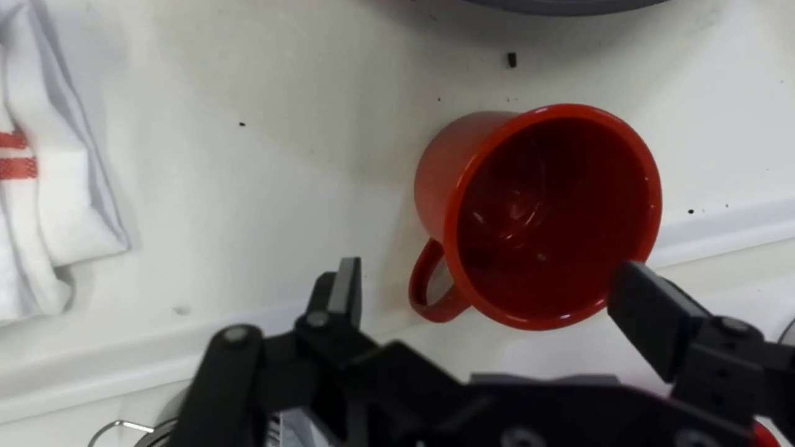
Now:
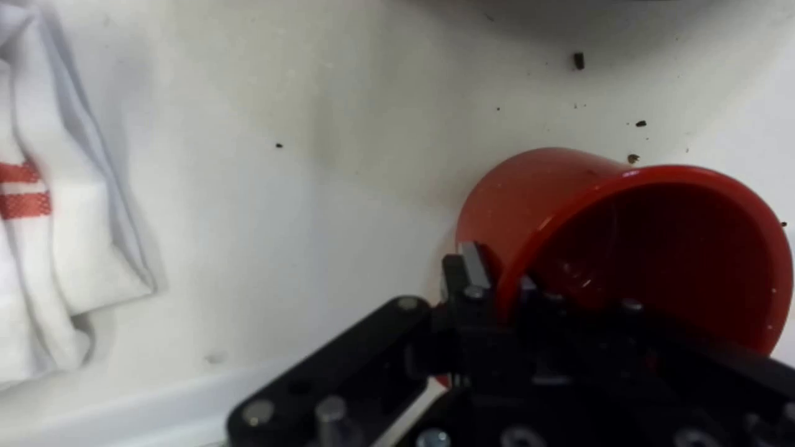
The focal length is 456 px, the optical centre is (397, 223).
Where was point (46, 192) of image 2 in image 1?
[33, 158]
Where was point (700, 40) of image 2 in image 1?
[622, 46]
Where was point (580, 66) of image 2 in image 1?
[513, 64]
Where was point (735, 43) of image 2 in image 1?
[652, 49]
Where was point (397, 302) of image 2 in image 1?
on the gripper
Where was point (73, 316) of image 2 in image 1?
[56, 268]
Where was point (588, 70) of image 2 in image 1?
[520, 68]
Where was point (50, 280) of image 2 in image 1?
[36, 235]
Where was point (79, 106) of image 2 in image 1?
[62, 82]
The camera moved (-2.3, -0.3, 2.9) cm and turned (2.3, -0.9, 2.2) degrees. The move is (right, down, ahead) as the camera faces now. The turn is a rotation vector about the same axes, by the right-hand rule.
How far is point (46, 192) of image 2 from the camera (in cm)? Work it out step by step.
Same point in image 1: (33, 158)
Lens distortion: small
With the camera's turn undone = (33, 158) rotated by (-2.3, 0.9, -2.2) degrees = (44, 191)
Shift in x = 44 - 46 = -2 px, too small to triangulate
Estimated depth ≈ 18.1 cm
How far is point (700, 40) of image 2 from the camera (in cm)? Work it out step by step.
Same point in image 1: (622, 46)
Lens distortion: small
With the camera's turn undone = (622, 46) rotated by (-2.3, 0.9, -2.2) degrees = (621, 57)
Shift in x = 621 - 700 = -79 px
Pixels from centre = 621 - 397 = 224 px
Depth = (focal length * move right - pixels from centre * move ahead) / shift = (456 * (-2.3) - 224 * 2.9) / (-79) = (-1048.8 - 649.6) / (-79) = -1698.4 / (-79) = 21.5 cm
